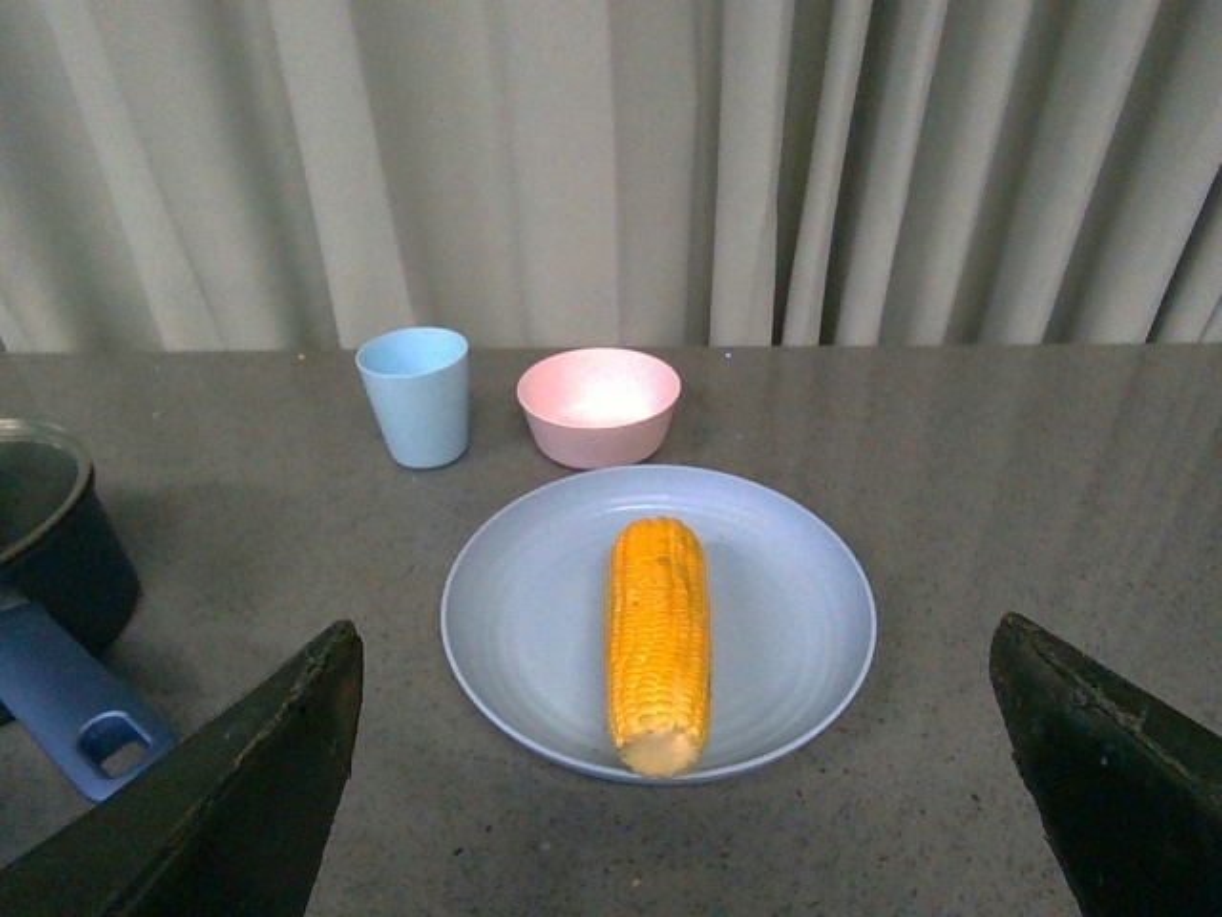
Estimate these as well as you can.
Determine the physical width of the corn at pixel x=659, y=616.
Close to 4.7cm.

